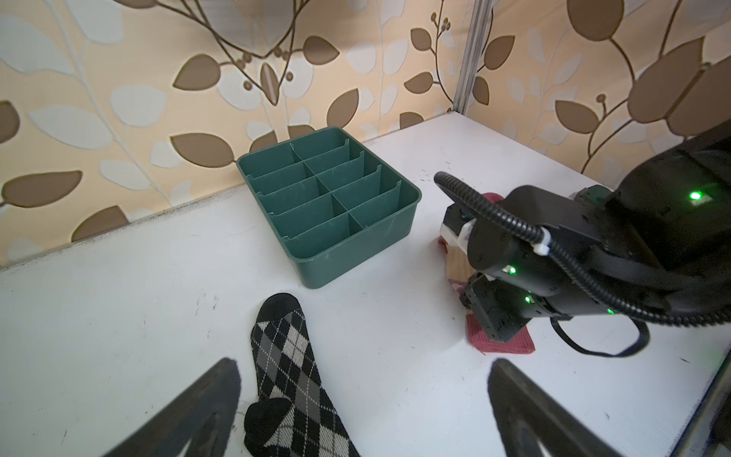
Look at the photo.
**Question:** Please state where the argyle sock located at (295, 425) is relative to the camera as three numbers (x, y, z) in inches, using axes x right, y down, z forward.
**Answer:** (-3.0, 8.0, 11.0)

